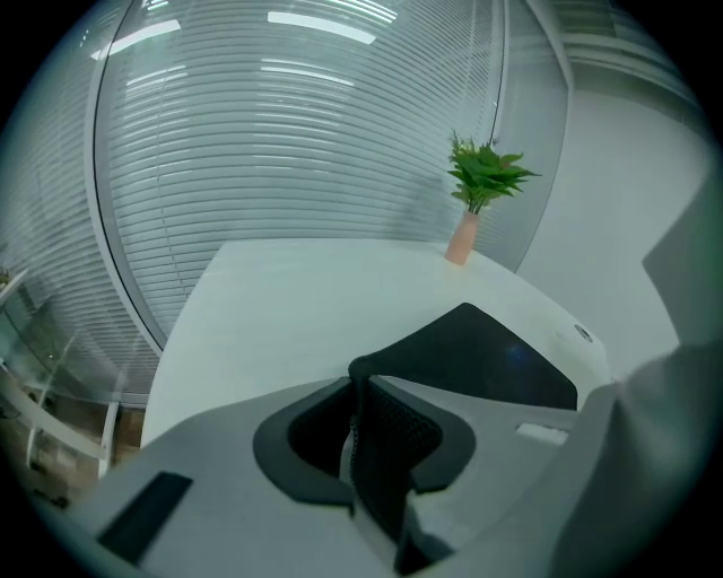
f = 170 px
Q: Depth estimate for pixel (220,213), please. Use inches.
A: Roughly 11.1 in.
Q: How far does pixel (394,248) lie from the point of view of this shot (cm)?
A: Approximately 42.1 cm.
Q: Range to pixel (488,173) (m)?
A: Roughly 0.236 m from the viewpoint.
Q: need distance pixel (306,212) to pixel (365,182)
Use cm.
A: It's about 16.2 cm.
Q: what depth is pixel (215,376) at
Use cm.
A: 10.2 cm, roughly.
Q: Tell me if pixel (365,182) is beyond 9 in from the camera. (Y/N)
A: Y
